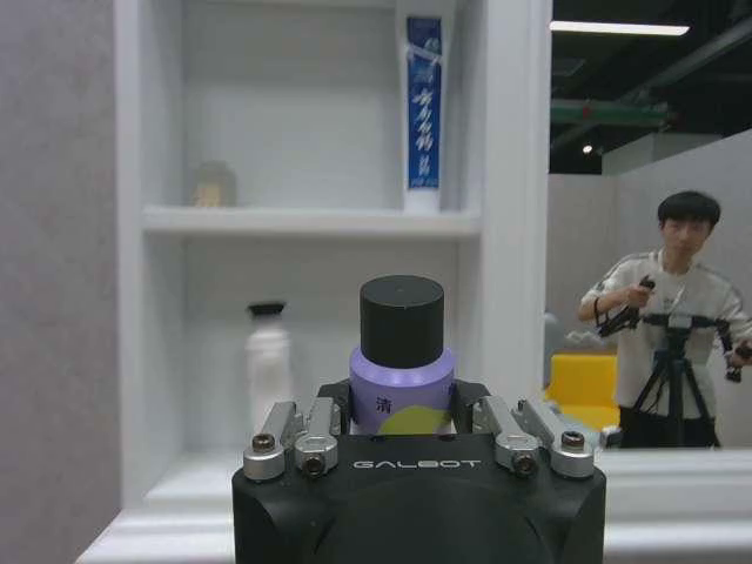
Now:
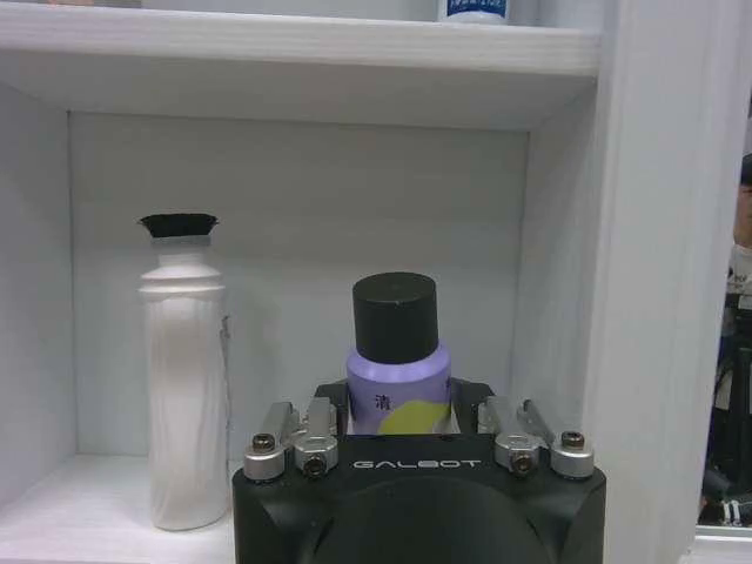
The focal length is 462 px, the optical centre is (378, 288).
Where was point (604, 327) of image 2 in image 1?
[484, 361]
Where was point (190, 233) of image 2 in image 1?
[272, 315]
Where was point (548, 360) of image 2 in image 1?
[468, 378]
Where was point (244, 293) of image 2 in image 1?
[291, 343]
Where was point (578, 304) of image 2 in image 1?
[477, 349]
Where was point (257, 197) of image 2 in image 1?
[298, 286]
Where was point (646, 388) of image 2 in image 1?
[504, 389]
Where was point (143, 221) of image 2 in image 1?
[246, 310]
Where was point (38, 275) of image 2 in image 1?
[172, 338]
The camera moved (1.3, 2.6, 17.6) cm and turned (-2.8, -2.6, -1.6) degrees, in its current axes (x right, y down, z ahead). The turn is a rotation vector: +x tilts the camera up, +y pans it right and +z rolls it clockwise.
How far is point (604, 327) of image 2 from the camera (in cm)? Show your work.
Same point in image 1: (484, 361)
Lens distortion: small
Corrected for the turn = (484, 361) rotated by (2.8, 2.6, 1.6) degrees = (504, 342)
Disparity in x = 504 - 604 = -100 px
Pixels from centre = 504 - 378 = 126 px
Depth = (focal length * move right - pixels from centre * move ahead) / disparity = (462 * 1.3 - 126 * 17.6) / (-100) = (600.6 - 2217.6) / (-100) = -1617 / (-100) = 16.2 cm
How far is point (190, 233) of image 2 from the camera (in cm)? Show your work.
Same point in image 1: (272, 315)
Lens distortion: small
Corrected for the turn = (272, 315) rotated by (2.8, 2.6, 1.6) degrees = (294, 290)
Disparity in x = 294 - 190 = 104 px
Pixels from centre = 294 - 378 = -84 px
Depth = (focal length * move right - pixels from centre * move ahead) / disparity = (462 * 1.3 - (-84) * 17.6) / 104 = (600.6 - (-1478.4)) / 104 = 2079 / 104 = 20.0 cm
